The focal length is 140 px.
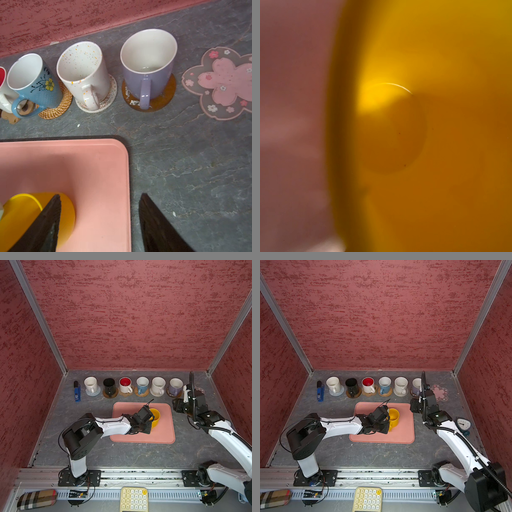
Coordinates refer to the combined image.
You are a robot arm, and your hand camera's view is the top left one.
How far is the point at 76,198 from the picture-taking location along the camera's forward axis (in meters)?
0.257

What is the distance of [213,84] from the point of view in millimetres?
311

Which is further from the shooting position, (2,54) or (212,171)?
(2,54)

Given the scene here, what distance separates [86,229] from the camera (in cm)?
23.9

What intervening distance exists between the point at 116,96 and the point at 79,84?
4.43 inches

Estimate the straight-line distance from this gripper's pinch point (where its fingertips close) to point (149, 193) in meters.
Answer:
0.182

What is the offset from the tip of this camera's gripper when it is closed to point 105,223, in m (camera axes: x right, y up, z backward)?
(-0.015, -0.106, -0.147)

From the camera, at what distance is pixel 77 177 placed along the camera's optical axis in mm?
270

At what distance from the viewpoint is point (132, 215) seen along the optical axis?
245 mm

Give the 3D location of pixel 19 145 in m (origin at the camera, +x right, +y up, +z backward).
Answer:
(-0.259, -0.046, -0.303)

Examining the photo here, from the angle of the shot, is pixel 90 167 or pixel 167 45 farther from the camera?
pixel 90 167

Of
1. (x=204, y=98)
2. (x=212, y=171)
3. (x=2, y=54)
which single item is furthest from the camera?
(x=2, y=54)

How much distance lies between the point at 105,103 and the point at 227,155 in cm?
23.2

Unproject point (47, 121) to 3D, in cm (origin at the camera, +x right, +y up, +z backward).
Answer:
(-19.8, 1.2, -32.4)

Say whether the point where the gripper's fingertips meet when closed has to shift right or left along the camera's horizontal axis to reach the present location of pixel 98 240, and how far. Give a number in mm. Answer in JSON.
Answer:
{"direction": "left", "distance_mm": 27}

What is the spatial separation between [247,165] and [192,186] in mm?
87

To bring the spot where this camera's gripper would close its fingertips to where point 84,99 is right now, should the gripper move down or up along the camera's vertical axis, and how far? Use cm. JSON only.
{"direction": "up", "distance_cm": 9.0}

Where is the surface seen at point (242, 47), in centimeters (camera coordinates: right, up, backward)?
(22.8, 15.0, -33.5)

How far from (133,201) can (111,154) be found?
0.084m

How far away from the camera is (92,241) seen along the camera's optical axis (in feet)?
0.764

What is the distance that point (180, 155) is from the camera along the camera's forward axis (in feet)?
0.896

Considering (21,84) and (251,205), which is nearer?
(251,205)

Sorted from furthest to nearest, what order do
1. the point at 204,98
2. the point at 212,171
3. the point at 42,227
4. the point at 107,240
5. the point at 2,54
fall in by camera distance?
the point at 2,54
the point at 204,98
the point at 212,171
the point at 107,240
the point at 42,227

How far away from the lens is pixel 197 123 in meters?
0.290

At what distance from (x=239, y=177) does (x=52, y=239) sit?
0.909 ft

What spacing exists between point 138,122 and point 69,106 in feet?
0.557

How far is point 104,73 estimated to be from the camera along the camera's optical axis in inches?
10.29
